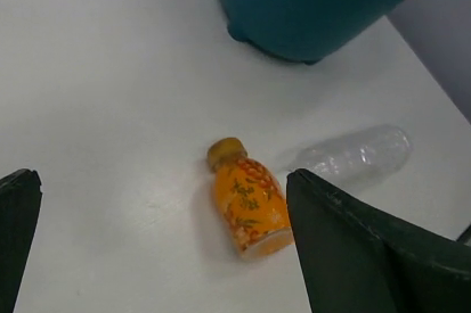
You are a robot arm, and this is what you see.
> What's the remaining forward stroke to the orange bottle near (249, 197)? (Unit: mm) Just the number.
120
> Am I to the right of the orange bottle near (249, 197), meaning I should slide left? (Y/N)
N
